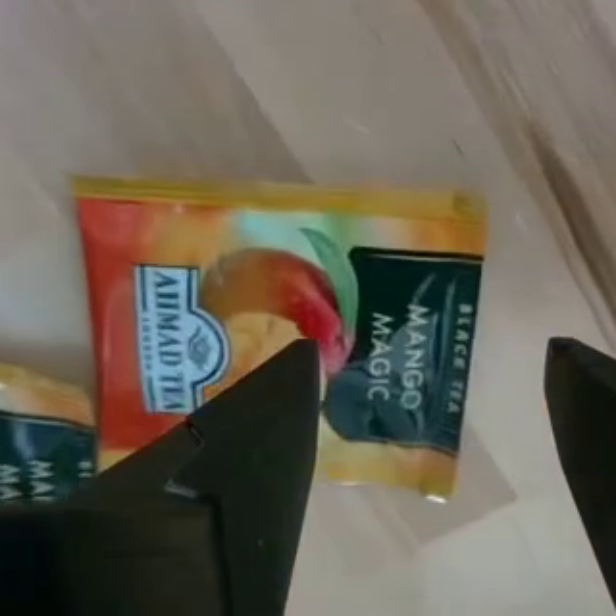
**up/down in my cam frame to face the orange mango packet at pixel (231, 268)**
up

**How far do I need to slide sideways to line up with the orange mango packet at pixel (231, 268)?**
left: 3.9 centimetres

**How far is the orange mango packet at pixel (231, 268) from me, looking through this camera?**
11.7 centimetres

